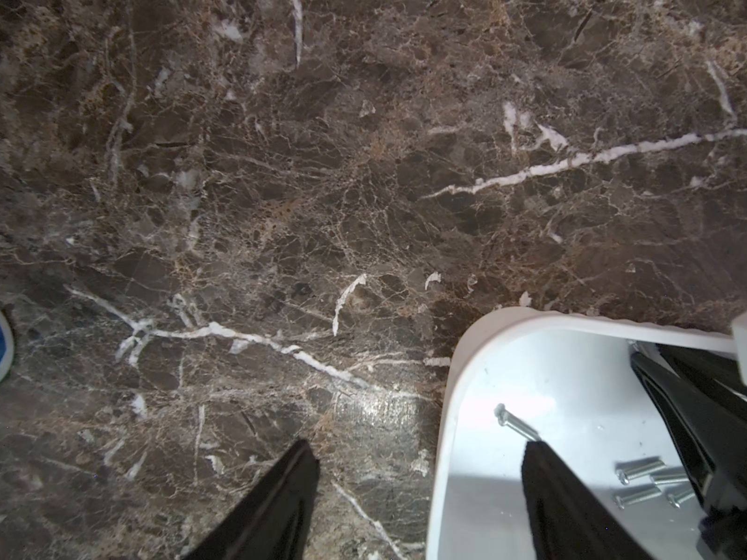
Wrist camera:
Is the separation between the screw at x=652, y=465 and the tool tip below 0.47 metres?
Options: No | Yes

Yes

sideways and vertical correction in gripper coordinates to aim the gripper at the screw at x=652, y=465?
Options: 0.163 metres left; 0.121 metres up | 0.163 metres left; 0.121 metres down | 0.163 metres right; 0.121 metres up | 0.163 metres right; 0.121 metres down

0.163 metres right; 0.121 metres down

